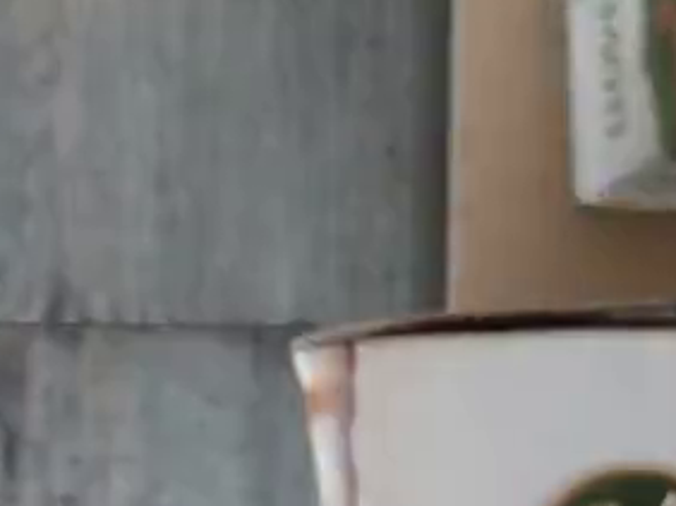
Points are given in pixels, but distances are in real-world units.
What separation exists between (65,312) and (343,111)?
103 millimetres

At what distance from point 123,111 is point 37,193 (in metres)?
0.04

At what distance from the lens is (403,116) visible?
438mm

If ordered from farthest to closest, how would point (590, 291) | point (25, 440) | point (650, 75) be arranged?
point (25, 440) → point (590, 291) → point (650, 75)

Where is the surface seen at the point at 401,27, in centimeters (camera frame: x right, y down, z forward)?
(1.9, -6.9, 44.1)

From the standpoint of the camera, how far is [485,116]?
1.175 feet

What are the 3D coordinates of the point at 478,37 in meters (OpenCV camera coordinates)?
(0.035, -0.054, 0.360)

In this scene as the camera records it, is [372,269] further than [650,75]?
Yes

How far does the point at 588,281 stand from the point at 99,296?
0.497 ft

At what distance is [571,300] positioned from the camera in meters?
0.35

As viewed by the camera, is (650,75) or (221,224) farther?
(221,224)

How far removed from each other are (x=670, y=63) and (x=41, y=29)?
0.23 m

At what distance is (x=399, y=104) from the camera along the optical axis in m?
0.44

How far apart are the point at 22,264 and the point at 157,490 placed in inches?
3.05

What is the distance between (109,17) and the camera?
43.7 cm

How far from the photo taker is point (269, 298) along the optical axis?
0.43 meters

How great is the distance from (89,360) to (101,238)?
36 millimetres

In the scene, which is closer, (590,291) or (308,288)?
(590,291)

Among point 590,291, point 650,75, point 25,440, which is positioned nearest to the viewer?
point 650,75

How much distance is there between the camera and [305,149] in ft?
1.43

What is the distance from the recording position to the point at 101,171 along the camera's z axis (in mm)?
432

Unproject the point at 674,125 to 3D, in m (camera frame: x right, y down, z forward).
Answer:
(0.063, -0.024, 0.272)

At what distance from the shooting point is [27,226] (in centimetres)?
42.9
